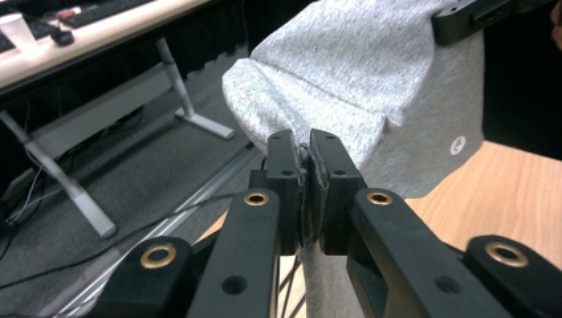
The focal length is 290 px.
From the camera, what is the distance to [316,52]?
0.189 meters

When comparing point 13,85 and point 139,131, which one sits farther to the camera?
point 139,131

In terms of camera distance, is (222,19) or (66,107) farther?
(222,19)

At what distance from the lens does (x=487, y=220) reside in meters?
0.398

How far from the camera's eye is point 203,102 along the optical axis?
6.465 ft

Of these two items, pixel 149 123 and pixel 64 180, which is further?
pixel 149 123

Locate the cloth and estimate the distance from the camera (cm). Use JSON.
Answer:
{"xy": [343, 85], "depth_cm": 18.5}

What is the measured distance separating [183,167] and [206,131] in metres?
0.303

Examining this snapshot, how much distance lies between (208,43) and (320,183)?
2.432 metres

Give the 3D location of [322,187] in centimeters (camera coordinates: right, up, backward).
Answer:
(1.3, -0.9, -8.7)

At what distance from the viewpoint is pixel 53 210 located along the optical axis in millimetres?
1414

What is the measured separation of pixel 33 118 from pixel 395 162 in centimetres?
175.5

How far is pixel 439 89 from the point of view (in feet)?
0.643

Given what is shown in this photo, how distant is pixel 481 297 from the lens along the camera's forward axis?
4.7 cm

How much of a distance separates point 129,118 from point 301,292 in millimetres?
1934

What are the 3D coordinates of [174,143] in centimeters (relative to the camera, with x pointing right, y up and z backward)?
(-62.6, 9.1, -168.5)

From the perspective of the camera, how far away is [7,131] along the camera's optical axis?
4.720 feet

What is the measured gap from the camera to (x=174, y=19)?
1036 mm
